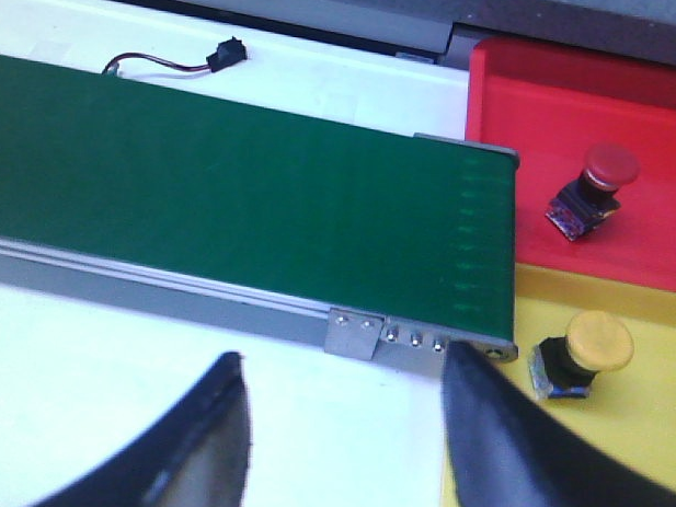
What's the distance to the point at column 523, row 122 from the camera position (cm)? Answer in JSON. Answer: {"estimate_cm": 50.8}
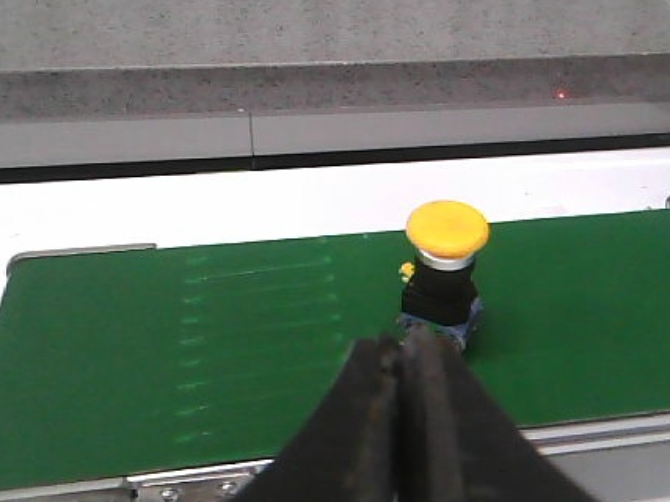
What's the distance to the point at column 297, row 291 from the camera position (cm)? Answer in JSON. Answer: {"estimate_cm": 42.2}
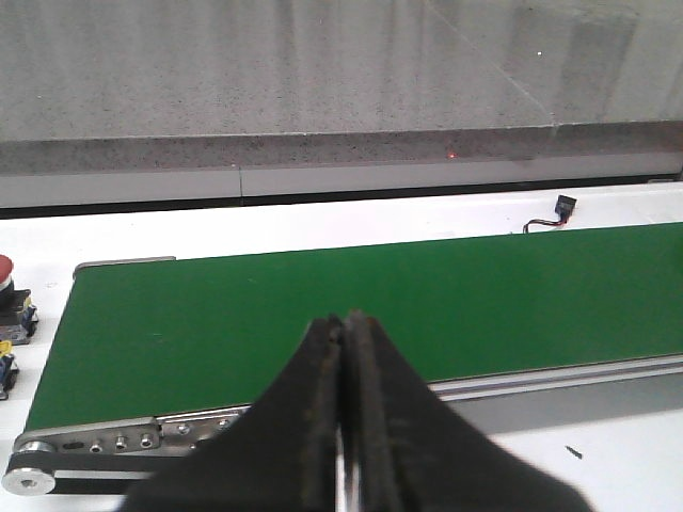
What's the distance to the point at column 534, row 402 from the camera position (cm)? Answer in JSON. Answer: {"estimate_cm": 42.5}
